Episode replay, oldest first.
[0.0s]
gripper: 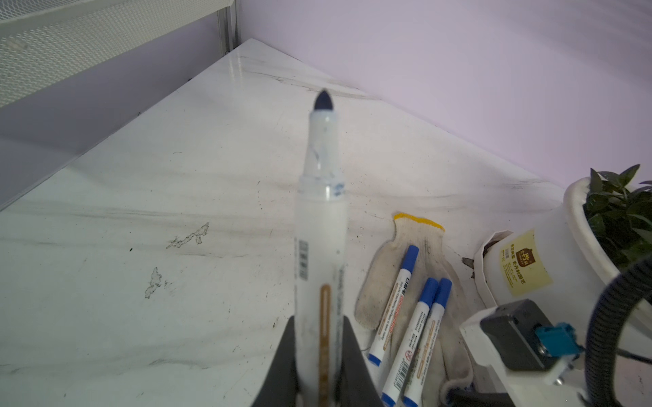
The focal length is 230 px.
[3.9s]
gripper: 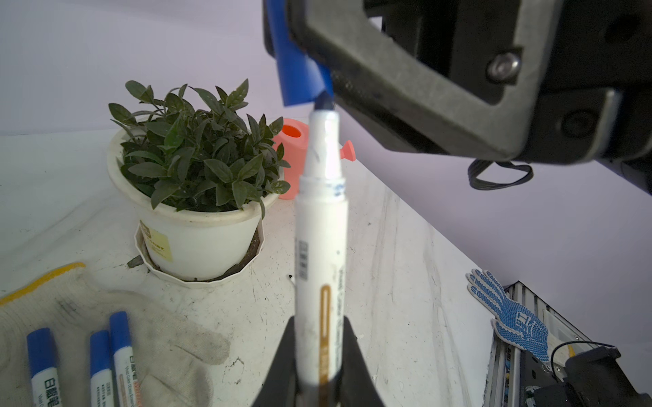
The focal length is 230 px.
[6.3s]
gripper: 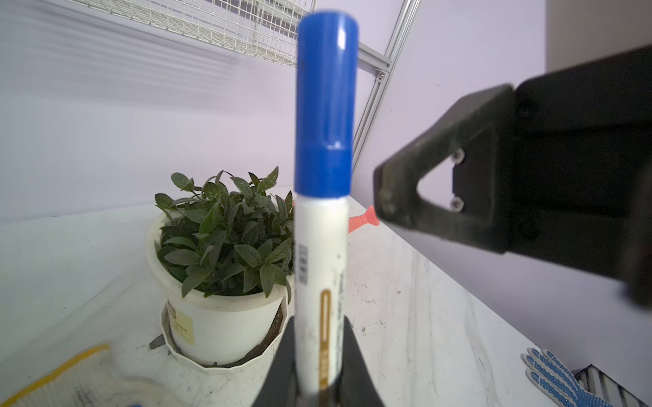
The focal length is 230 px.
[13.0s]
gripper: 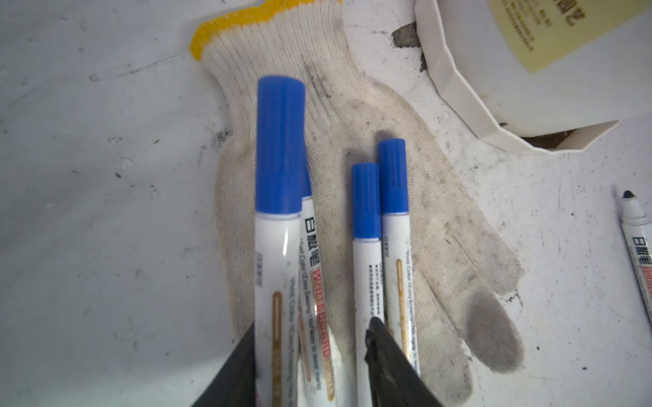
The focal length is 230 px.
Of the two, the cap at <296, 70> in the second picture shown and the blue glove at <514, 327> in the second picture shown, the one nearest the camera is the cap.
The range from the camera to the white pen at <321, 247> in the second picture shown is 5.2 centimeters.
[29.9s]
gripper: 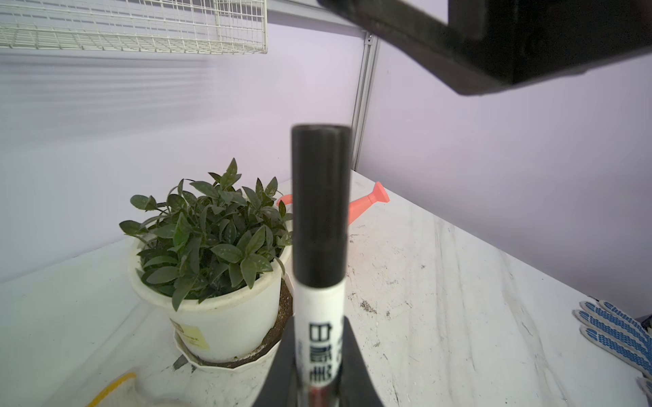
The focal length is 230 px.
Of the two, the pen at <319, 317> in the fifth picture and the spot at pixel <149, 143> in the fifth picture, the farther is the spot at pixel <149, 143> in the fifth picture.
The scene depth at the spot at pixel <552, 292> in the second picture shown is 54.7 centimeters.
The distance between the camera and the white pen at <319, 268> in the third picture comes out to 5.4 centimeters.
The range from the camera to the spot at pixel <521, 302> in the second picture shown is 53.6 centimeters.
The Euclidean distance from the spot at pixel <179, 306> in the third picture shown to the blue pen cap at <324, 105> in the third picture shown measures 24.5 centimeters.
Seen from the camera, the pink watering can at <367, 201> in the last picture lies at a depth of 43.4 centimeters.
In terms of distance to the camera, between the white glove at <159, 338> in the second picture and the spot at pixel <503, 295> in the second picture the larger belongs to the spot at pixel <503, 295> in the second picture.
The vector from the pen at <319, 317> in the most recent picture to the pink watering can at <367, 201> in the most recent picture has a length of 38.8 centimeters.
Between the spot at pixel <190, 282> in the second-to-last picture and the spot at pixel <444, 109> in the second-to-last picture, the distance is 16.6 centimeters.
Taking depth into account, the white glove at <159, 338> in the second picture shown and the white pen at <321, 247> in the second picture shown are 28.3 centimeters apart.
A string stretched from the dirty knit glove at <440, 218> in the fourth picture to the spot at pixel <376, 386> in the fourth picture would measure 8.8 centimeters.
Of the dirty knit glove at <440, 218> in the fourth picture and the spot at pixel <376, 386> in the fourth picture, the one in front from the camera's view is the spot at pixel <376, 386> in the fourth picture.
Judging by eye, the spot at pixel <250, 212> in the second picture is 21.8 centimeters from the camera.
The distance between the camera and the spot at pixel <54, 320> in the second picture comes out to 21.8 centimeters.
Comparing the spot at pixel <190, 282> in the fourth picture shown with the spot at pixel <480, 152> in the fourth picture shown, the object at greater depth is the spot at pixel <480, 152> in the fourth picture shown.
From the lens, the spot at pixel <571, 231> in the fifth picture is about 46.1 centimeters away.
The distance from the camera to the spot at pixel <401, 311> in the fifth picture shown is 36.7 centimeters.
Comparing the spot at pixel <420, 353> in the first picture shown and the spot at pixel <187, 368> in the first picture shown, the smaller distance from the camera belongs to the spot at pixel <187, 368> in the first picture shown.
